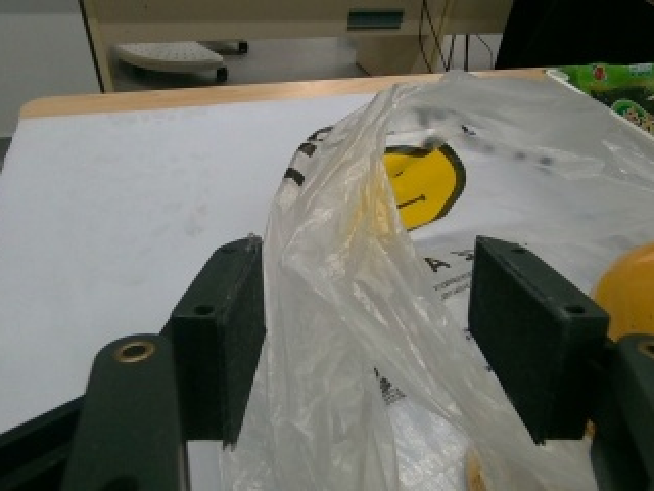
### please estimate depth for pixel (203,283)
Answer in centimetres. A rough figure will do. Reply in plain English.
Pixel (203,283) sits 8 cm from the camera.

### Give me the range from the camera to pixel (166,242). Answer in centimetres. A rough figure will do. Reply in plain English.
From the viewpoint of this photo, pixel (166,242) is 29 cm away.

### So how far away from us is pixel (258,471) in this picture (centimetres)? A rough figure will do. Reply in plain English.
From the lens, pixel (258,471) is about 18 cm away.

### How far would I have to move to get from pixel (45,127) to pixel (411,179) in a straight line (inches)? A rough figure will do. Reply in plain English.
Between pixel (45,127) and pixel (411,179), the distance is 12 in.

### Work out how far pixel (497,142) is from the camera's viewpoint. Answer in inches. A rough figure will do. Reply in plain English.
The distance between the lens and pixel (497,142) is 10 in.

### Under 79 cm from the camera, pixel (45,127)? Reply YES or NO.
YES

